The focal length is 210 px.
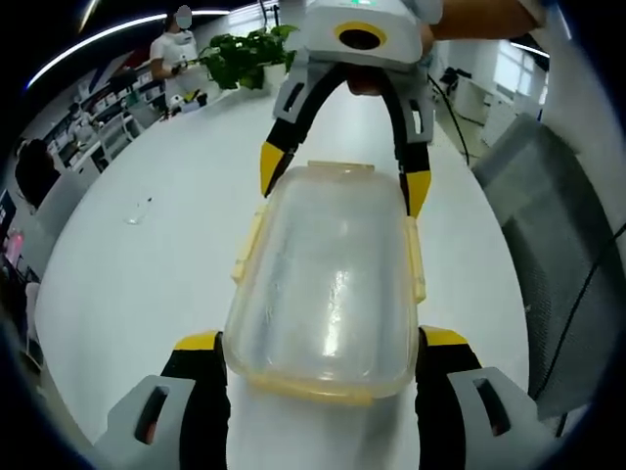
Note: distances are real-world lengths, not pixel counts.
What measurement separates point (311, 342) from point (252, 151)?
0.34m

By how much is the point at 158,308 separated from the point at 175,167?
308 mm

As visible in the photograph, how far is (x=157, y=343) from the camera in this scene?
0.494 feet

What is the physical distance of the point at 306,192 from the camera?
16.5 cm

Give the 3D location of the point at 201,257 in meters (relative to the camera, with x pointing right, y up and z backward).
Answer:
(-0.137, -0.025, -0.215)

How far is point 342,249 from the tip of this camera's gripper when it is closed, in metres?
0.05

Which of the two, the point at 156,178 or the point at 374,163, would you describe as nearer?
the point at 374,163

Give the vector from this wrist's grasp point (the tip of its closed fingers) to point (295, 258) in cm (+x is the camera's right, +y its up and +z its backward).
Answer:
(-1.2, 3.6, -0.7)

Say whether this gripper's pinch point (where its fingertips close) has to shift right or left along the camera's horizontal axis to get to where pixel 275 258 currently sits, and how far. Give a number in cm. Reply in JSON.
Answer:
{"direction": "left", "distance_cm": 2.5}

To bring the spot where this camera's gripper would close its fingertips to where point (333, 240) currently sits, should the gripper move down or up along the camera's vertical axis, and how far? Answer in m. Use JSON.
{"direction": "up", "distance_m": 0.047}

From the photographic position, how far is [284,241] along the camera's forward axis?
0.456ft

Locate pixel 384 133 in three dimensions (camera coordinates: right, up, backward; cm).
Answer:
(13.5, 20.7, -37.1)

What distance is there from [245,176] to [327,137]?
0.17 m

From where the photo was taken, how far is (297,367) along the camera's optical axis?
0.09 m

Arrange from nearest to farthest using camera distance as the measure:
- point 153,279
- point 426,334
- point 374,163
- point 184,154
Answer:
point 426,334 < point 153,279 < point 374,163 < point 184,154

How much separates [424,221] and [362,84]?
17.3cm

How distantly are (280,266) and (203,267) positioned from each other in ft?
0.43

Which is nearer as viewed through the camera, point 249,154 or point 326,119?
point 249,154

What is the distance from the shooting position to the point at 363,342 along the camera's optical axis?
9.8 centimetres

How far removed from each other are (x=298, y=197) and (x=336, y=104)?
1.521ft

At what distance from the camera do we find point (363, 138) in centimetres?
35.6

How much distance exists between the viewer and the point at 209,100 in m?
0.67

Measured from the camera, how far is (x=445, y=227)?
0.23 meters

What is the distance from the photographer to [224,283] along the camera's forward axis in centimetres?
19.5

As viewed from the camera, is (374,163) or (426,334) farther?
(374,163)

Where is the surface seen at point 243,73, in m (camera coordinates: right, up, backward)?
(-0.246, 0.531, -0.494)

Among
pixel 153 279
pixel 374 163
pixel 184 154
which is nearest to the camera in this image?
pixel 153 279
